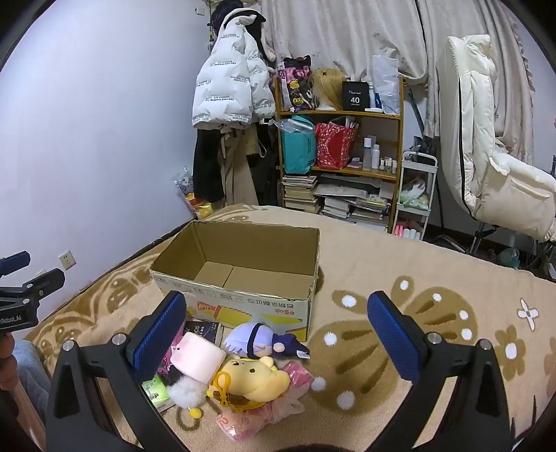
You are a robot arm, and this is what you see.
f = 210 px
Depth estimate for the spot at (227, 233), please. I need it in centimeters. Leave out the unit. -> 39.2
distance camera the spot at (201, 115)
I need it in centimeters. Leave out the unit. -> 84.7
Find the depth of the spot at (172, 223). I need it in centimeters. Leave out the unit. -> 134.8
